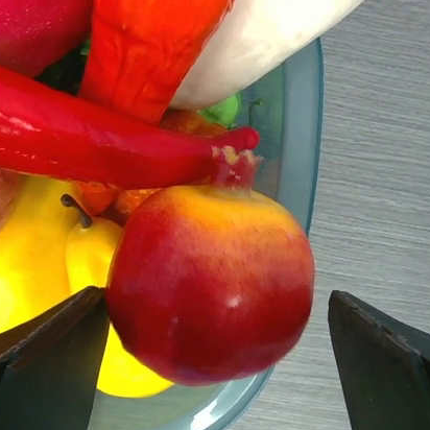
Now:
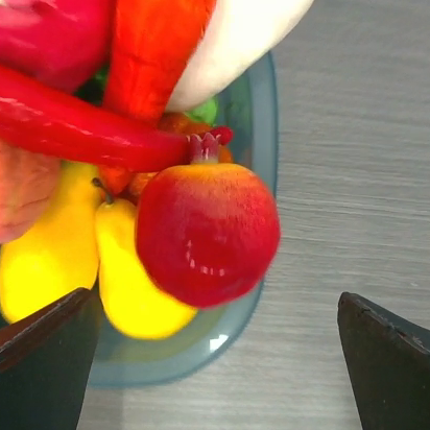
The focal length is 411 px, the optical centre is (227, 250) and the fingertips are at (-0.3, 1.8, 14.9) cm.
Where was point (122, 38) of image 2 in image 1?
[106, 0]
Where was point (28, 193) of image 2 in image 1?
out of view
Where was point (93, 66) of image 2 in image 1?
[70, 36]
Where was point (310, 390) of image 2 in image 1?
out of view
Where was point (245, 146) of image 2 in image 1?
[273, 155]
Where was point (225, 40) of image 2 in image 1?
[261, 17]
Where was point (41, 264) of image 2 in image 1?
out of view
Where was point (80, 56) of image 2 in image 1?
[47, 21]
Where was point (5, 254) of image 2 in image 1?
out of view
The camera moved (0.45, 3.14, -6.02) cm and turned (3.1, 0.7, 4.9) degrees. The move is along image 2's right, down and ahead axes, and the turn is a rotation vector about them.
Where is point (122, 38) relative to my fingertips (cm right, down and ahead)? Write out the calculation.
In image 1: (106, 0)
Lens distortion: small
Corrected for the turn = (106, 0) rotated by (-3.1, -0.7, -4.9) degrees = (85, 40)
Disparity in x = 85 - 122 = -37 px
Pixels from centre = 85 - 227 = -142 px
Depth = (focal length * move right - pixels from centre * move ahead) / disparity = (411 * 0.45 - (-142) * (-6.02)) / (-37) = (184.95 - 854.84) / (-37) = -669.89 / (-37) = 18.1 cm
Right of the camera ≈ -4.7 cm
Down from the camera ≈ -9.5 cm
Offset = (right, down, depth) - fingertips = (-4.7, -9.5, 18.1) - (-0.3, 1.8, 14.9) = (-4.4, -11.3, 3.2) cm
Would the fingertips close on that exact spot? no
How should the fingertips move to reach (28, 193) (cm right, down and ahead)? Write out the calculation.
In image 1: out of view, so can't triangulate
Estimated depth ≈ 20.4 cm
Right of the camera = (x - centre x) * depth / focal length = (28 - 227) * 20.4 / 411 = -9.9 cm
Down from the camera = (y - centre y) * depth / focal length = (193 - 250) * 20.4 / 411 = -2.8 cm
Offset = (right, down, depth) - fingertips = (-9.9, -2.8, 20.4) - (-0.3, 1.8, 14.9) = (-9.6, -4.6, 5.5) cm
Would the fingertips close on that exact spot? no
